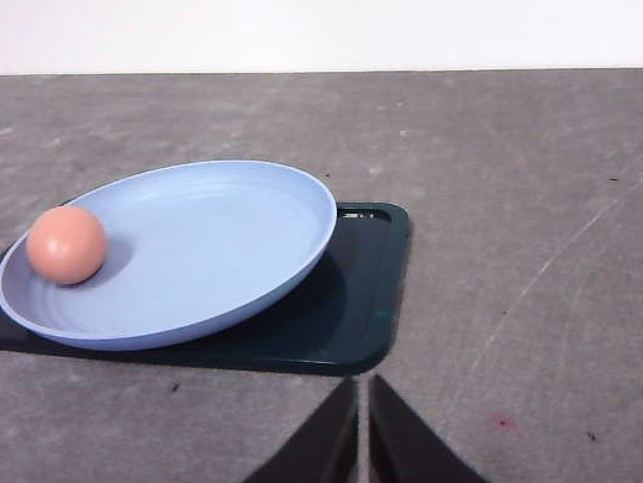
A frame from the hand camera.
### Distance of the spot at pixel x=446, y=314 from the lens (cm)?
Around 30.7 cm

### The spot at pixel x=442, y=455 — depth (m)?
Around 0.085 m

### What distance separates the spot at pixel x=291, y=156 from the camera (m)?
Around 0.507 m

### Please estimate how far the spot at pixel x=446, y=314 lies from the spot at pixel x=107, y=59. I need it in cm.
Around 64.9 cm

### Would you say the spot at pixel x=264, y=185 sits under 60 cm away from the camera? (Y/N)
Y

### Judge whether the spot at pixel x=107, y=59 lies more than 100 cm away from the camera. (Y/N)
N

